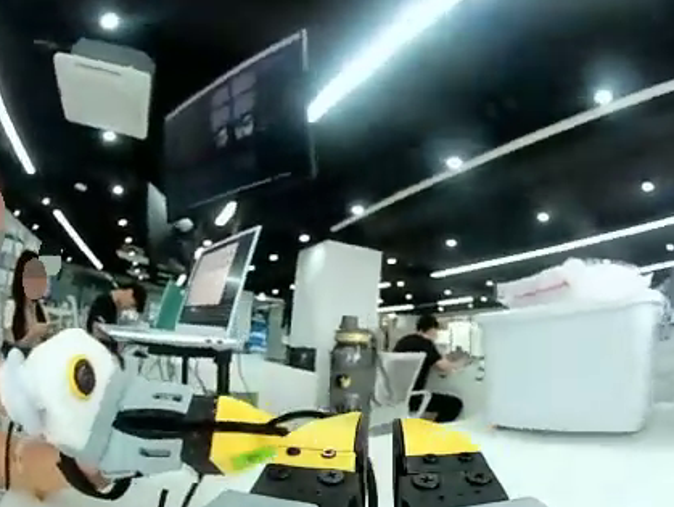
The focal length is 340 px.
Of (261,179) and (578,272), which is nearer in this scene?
(578,272)

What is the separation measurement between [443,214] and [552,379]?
167.47 inches

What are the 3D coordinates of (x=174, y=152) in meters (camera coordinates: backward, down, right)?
(-0.969, -0.317, -0.529)

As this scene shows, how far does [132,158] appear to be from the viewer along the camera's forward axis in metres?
3.48

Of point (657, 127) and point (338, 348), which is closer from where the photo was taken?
point (338, 348)

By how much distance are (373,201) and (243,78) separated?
146.94 inches

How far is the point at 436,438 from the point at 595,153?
390.6 cm

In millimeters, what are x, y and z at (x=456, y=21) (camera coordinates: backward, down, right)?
(-1883, -1647, 775)

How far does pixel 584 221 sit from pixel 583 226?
0.531 ft

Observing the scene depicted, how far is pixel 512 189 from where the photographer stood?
145.97 inches

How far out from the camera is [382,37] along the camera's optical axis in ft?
5.63

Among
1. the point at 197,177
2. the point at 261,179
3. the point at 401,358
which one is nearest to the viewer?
the point at 261,179

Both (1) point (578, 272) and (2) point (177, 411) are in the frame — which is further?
(1) point (578, 272)

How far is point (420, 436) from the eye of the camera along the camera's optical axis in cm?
8.9

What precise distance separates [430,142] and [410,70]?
96.8 cm

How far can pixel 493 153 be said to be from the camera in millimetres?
2819

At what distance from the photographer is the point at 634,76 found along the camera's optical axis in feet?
5.46

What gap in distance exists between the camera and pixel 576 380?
0.50 meters

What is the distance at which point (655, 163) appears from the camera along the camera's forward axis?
2448 mm

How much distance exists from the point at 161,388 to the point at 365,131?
3347 mm

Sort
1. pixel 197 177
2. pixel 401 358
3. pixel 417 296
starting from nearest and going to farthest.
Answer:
pixel 197 177 → pixel 401 358 → pixel 417 296

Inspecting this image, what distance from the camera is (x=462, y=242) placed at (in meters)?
5.24

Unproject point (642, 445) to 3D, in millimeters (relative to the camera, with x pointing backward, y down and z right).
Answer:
(-323, 332, 495)
